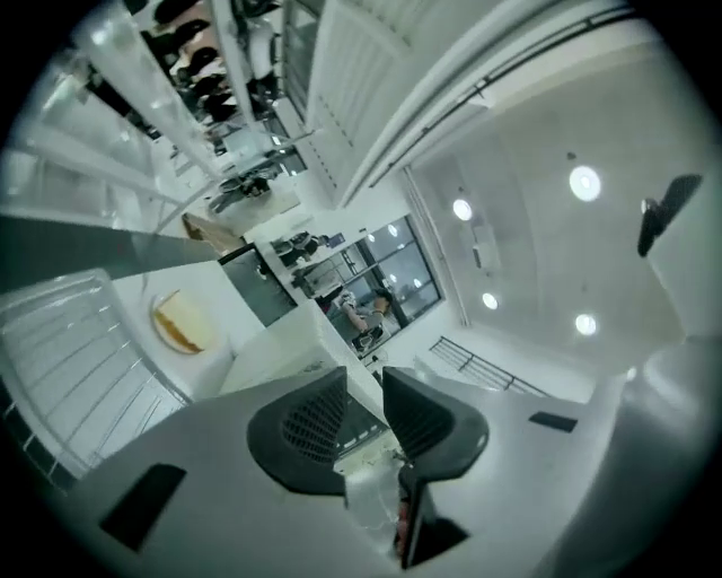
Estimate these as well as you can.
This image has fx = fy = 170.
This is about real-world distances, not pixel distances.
The estimated distance from the spot at <324, 219> to the spot at <289, 156> is 2.03 meters.
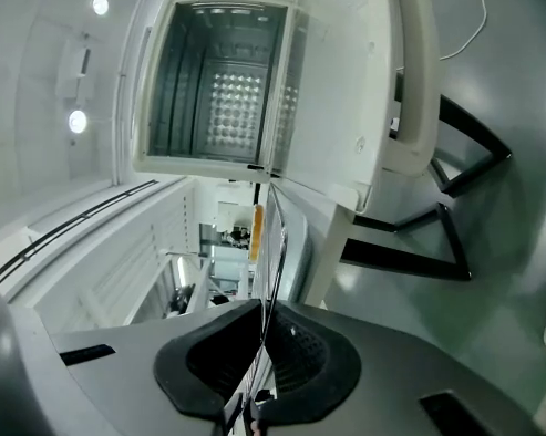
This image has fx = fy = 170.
The estimated distance from the spot at <111, 235> to the spot at <193, 80> is 2.13 meters.
